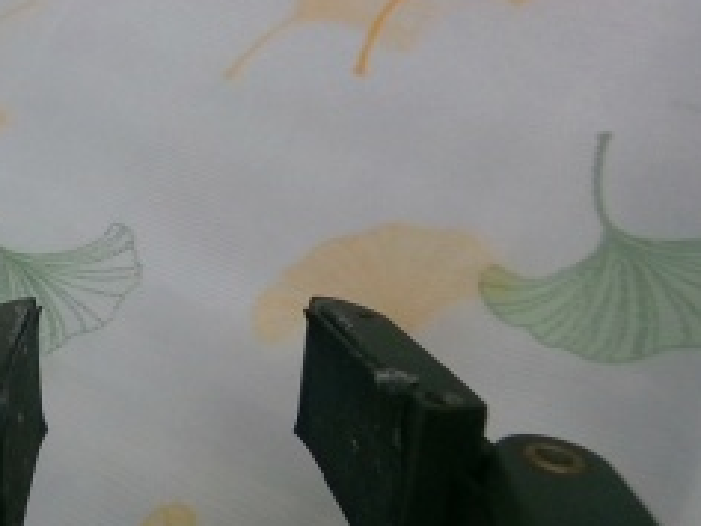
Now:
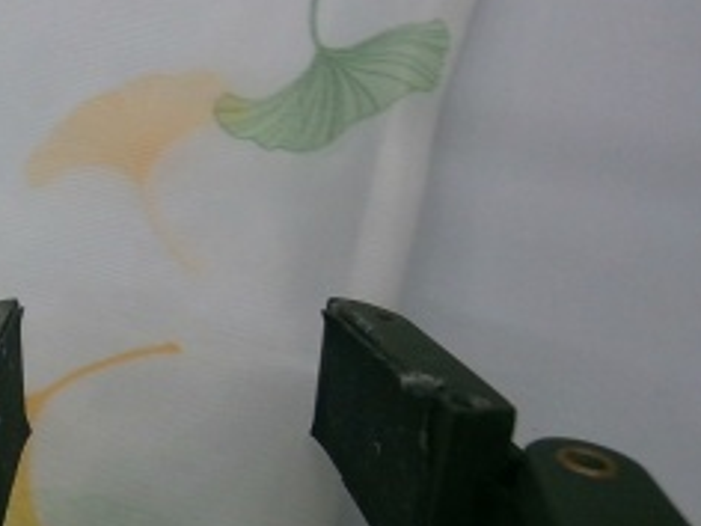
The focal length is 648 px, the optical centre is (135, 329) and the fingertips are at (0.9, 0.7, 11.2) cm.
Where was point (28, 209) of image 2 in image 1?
[258, 368]
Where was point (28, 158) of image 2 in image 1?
[255, 303]
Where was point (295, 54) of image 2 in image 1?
[577, 231]
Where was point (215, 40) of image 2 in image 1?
[477, 195]
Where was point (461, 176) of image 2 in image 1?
out of view
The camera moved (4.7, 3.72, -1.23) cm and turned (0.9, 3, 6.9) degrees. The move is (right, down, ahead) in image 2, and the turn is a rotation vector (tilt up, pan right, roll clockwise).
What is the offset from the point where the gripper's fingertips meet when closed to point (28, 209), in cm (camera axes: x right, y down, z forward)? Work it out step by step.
Same point in image 1: (258, 368)
Lens distortion: small
Without the rotation = (258, 368) rotated by (-0.9, -3, -6.9) degrees = (228, 365)
Parallax in x = 228 - 28 = 200 px
Pixels from centre = 228 - 135 = 93 px
Depth = (focal length · move right - pixels from centre · move ahead) / parallax = (648 · 4.7 - 93 · (-1.23)) / 200 = (3045.6 - (-114.39)) / 200 = 3159.99 / 200 = 15.8 cm
Right of the camera = (x - centre x) · depth / focal length = (28 - 135) · 15.8 / 648 = -2.6 cm
Down from the camera = (y - centre y) · depth / focal length = (209 - 329) · 15.8 / 648 = -2.9 cm
Offset = (right, down, depth) - fingertips = (-2.6, -2.9, 15.8) - (0.9, 0.7, 11.2) = (-3.5, -3.6, 4.6) cm
Would closing now pinch that exact spot? no
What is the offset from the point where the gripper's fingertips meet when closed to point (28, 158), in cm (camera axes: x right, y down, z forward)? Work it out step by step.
Same point in image 1: (255, 303)
Lens distortion: small
Without the rotation = (255, 303) rotated by (-0.9, -3, -6.9) degrees = (217, 301)
Parallax in x = 217 - 28 = 189 px
Pixels from centre = 217 - 135 = 82 px
Depth = (focal length · move right - pixels from centre · move ahead) / parallax = (648 · 4.7 - 82 · (-1.23)) / 189 = (3045.6 - (-100.86)) / 189 = 3146.46 / 189 = 16.6 cm
Right of the camera = (x - centre x) · depth / focal length = (28 - 135) · 16.6 / 648 = -2.7 cm
Down from the camera = (y - centre y) · depth / focal length = (158 - 329) · 16.6 / 648 = -4.4 cm
Offset = (right, down, depth) - fingertips = (-2.7, -4.4, 16.6) - (0.9, 0.7, 11.2) = (-3.6, -5.1, 5.4) cm
Would closing now pinch that exact spot? no
